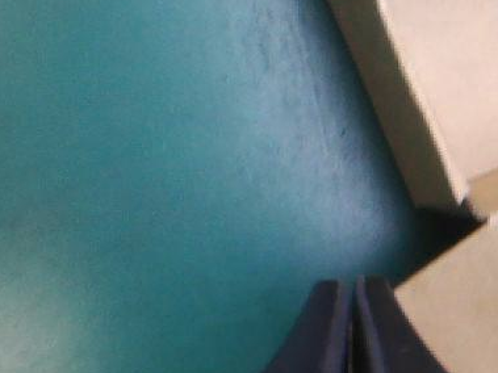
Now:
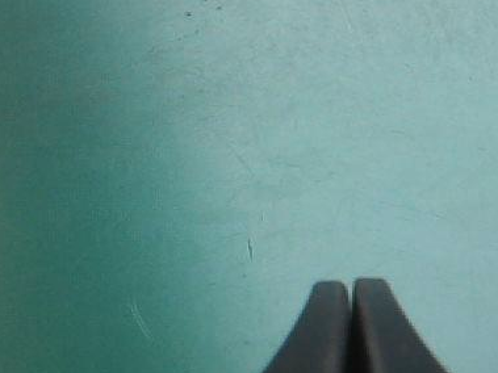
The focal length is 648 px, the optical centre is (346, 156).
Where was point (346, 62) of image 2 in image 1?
[315, 198]
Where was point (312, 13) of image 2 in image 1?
[287, 133]
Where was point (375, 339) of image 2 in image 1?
on the gripper
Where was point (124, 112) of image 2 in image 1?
[86, 244]
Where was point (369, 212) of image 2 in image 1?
hidden
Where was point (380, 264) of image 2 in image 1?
out of view
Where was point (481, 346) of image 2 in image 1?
out of view
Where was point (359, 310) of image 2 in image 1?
on the gripper
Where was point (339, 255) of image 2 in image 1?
out of view
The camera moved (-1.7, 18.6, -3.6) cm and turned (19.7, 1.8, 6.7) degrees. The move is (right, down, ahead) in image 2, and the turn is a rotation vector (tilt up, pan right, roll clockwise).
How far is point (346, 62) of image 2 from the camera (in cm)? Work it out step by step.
In image 1: (315, 198)
Lens distortion: small
Without the rotation = (315, 198) rotated by (-19.7, -1.8, -6.7) degrees = (310, 441)
Shift in y = 441 - 62 = 379 px
Pixels from centre = 441 - 156 = 285 px
Depth = (focal length * move down - pixels from centre * move ahead) / shift = (648 * 18.6 - 285 * (-3.6)) / 379 = (12052.8 - (-1026)) / 379 = 13078.8 / 379 = 34.5 cm
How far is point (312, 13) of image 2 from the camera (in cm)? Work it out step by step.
In image 1: (287, 133)
Lens distortion: small
Without the rotation = (287, 133) rotated by (-19.7, -1.8, -6.7) degrees = (274, 371)
Shift in y = 371 - 13 = 358 px
Pixels from centre = 371 - 156 = 215 px
Depth = (focal length * move down - pixels from centre * move ahead) / shift = (648 * 18.6 - 215 * (-3.6)) / 358 = (12052.8 - (-774)) / 358 = 12826.8 / 358 = 35.8 cm
